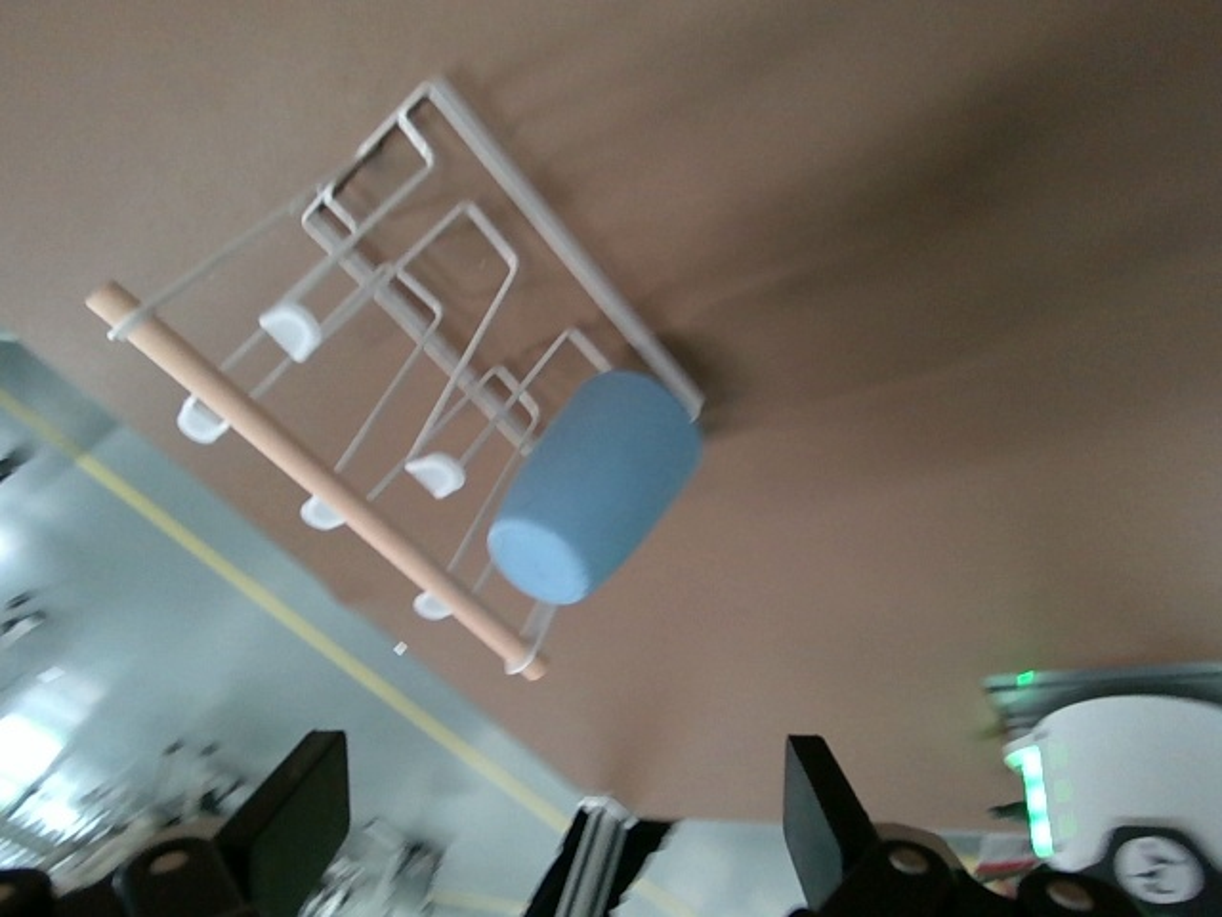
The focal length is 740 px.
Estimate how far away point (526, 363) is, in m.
0.461
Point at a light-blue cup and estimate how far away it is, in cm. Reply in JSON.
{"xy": [592, 488], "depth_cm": 33.2}
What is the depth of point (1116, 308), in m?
0.327
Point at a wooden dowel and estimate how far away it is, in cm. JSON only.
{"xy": [304, 480], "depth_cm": 31.2}
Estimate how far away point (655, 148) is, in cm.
34.1
